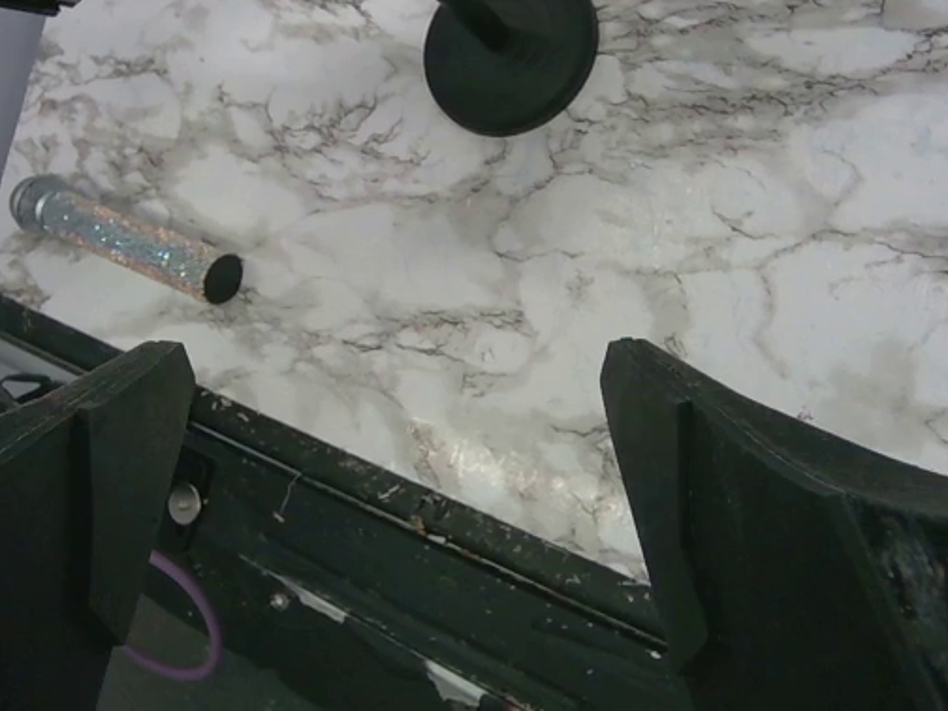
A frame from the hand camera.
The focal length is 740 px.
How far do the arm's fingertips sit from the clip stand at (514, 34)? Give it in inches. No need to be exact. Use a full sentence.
The Euclidean distance from the gripper fingertips to the clip stand at (514, 34) is 13 inches.
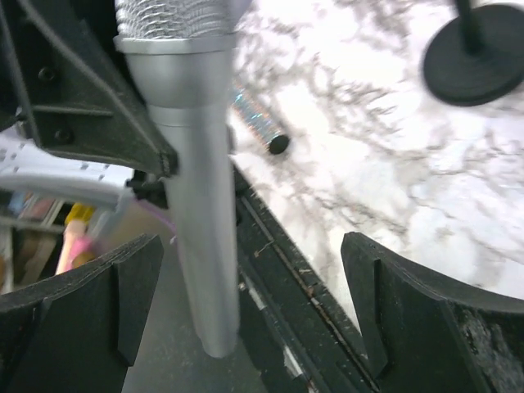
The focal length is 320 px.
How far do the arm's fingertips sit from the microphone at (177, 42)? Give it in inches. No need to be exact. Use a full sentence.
The Euclidean distance from the gripper fingertips to the microphone at (177, 42) is 3 inches.
